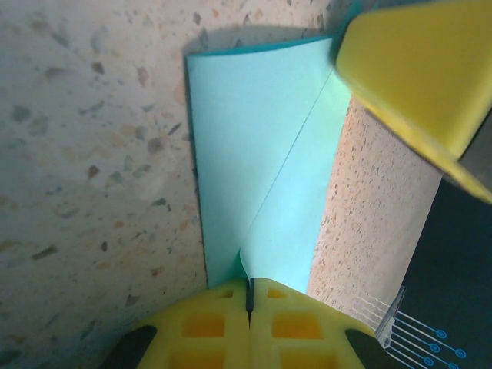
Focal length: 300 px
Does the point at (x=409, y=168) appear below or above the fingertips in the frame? above
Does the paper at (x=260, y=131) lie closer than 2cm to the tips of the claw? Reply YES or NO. NO
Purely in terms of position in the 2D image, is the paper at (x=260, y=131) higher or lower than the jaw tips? higher
